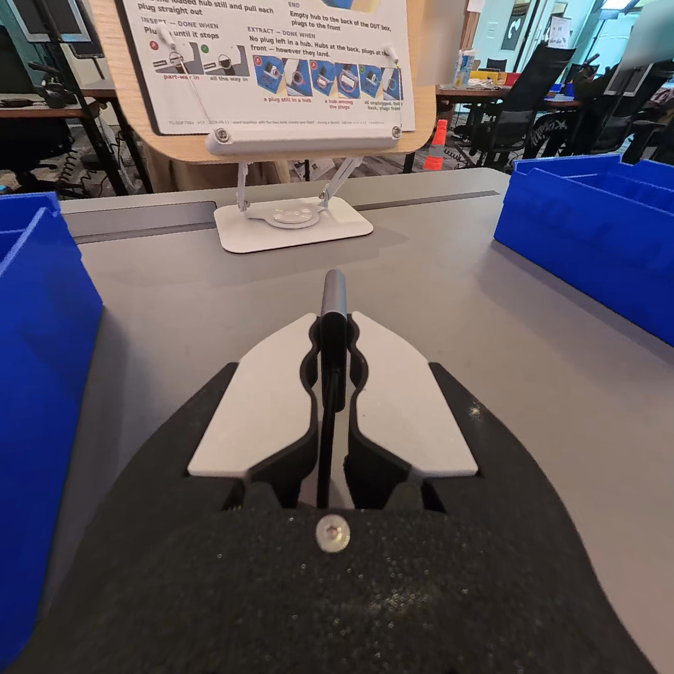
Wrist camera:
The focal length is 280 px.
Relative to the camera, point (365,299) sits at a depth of 313 mm.
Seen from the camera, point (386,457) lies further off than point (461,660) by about 29 mm.
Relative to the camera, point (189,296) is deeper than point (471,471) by 242 mm.
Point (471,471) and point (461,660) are 32 mm apart.
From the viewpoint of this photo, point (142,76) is 247 mm away.
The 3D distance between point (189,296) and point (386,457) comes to 303 mm.
